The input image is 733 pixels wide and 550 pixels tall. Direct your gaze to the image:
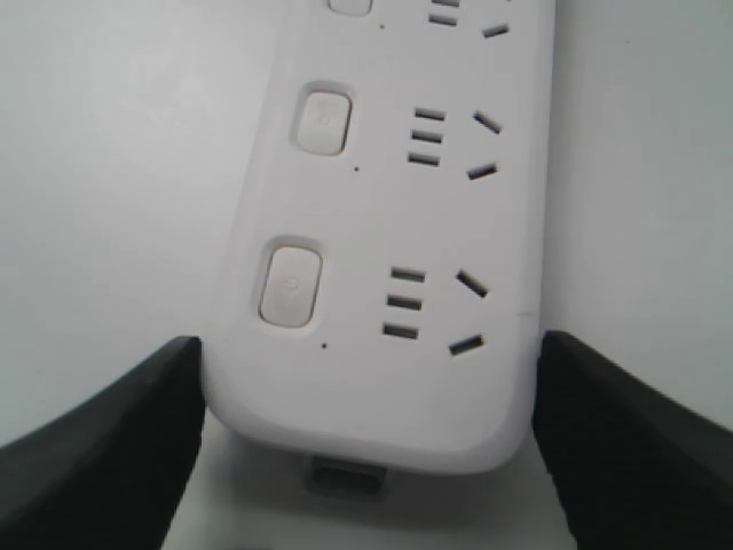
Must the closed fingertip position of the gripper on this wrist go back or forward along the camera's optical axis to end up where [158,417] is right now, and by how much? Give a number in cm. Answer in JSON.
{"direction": "back", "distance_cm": 3.7}

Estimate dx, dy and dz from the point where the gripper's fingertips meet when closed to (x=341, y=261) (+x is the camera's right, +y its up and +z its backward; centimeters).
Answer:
(-0.6, 2.9, -0.1)

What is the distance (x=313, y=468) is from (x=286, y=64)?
0.10m

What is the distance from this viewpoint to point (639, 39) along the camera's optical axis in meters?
0.19

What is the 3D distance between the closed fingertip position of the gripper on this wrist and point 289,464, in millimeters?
35

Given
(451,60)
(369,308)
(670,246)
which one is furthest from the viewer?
(670,246)

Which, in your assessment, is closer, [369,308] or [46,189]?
[369,308]

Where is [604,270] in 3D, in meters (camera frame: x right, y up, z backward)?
(0.069, -0.006, -0.163)

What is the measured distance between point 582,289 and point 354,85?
0.09 metres

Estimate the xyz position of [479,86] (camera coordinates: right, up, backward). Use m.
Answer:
(0.029, 0.040, -0.141)

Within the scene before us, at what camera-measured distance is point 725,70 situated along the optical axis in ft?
0.62

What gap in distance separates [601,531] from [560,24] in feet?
0.56

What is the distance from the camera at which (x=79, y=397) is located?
14.2 centimetres

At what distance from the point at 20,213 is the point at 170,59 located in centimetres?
6.3

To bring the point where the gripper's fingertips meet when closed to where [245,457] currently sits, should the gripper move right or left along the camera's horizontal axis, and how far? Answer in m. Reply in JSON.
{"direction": "left", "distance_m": 0.031}

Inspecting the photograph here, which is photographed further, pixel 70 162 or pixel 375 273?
pixel 70 162

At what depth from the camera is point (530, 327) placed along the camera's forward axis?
120mm

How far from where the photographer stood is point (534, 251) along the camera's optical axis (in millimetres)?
127

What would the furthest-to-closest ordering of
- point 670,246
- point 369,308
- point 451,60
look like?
1. point 670,246
2. point 451,60
3. point 369,308

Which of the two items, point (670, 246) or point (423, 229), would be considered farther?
point (670, 246)

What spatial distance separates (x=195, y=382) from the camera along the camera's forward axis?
0.310 ft

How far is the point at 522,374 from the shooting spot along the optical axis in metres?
0.10

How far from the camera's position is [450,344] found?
0.12m

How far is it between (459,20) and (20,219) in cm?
13.0

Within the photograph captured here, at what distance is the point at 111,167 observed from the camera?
0.16 m

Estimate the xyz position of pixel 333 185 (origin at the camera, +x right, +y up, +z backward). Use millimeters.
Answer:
(-7, 15, -127)

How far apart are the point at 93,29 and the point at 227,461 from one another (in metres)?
0.15
